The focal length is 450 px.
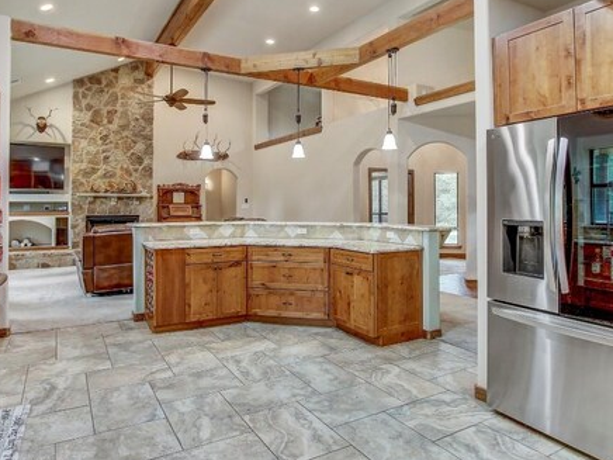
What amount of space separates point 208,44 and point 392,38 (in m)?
5.10

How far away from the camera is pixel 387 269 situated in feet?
13.1

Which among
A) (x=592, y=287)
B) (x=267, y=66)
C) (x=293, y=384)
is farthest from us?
(x=267, y=66)

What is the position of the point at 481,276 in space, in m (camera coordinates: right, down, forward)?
(1.13, 0.29, 2.93)

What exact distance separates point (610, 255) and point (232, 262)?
3315 millimetres

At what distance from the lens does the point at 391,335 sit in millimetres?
4072

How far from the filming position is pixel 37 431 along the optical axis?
2.55 meters

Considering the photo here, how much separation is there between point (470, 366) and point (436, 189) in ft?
26.8

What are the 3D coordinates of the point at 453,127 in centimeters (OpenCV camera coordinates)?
(244, -171, 738)

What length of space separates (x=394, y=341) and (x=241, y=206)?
7.78 meters

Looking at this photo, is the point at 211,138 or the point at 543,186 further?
the point at 211,138

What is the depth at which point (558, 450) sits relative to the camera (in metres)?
2.39

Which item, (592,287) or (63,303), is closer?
(592,287)

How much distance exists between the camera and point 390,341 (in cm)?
407

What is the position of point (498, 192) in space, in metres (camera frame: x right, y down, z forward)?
(1.14, -0.23, 2.66)

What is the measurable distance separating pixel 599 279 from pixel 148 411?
2.64 metres

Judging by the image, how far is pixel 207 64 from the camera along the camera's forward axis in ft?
16.0

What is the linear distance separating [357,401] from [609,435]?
133 cm

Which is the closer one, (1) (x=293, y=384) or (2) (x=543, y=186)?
(2) (x=543, y=186)

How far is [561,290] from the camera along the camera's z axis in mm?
2390

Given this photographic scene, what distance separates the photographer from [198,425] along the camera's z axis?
8.64 ft

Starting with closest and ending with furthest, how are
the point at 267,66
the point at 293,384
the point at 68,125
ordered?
the point at 293,384
the point at 267,66
the point at 68,125

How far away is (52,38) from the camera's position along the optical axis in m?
4.27
